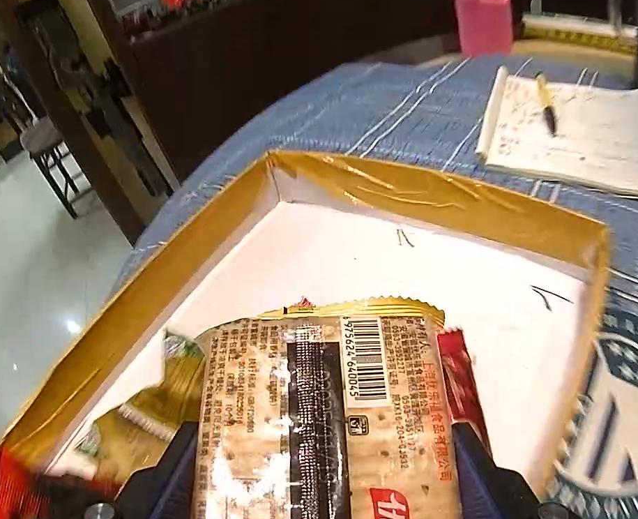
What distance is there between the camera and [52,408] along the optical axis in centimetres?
19.5

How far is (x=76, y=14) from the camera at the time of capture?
0.909 meters

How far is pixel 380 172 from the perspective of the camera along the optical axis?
253 mm

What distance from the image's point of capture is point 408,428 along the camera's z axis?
0.099 meters

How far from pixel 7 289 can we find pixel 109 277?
34.47 inches

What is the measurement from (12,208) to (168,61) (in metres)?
2.617

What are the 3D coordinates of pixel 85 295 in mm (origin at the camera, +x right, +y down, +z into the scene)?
(-993, 126, 1635)

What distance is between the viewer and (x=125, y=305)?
229mm

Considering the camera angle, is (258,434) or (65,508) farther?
(65,508)

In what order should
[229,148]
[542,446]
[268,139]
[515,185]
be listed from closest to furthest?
[542,446] → [515,185] → [268,139] → [229,148]

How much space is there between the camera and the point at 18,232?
2367mm

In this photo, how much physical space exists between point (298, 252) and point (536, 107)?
0.263 meters

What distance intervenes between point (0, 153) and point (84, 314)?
3.965 meters

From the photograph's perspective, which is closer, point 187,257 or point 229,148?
point 187,257

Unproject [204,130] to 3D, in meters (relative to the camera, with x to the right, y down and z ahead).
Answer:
(-0.336, -0.390, 1.208)

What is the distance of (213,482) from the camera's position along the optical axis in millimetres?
91

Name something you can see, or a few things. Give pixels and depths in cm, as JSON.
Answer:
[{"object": "pen", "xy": [547, 109], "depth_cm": 32.7}, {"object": "pink-sleeved bottle", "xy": [482, 5], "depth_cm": 47.5}]

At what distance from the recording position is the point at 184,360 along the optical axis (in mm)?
186
